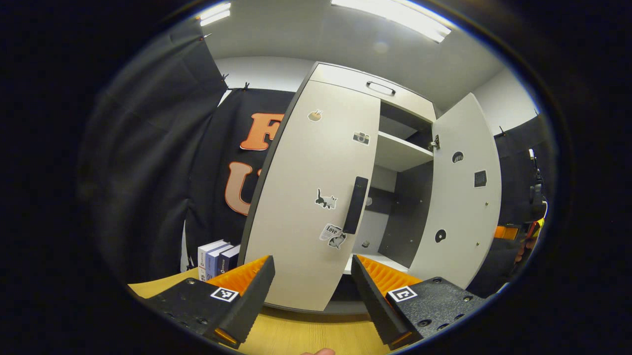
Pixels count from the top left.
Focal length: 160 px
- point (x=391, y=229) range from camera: 617 mm.
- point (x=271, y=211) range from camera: 336 mm.
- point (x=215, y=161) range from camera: 839 mm.
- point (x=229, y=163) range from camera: 852 mm.
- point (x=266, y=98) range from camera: 967 mm.
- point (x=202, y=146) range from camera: 808 mm.
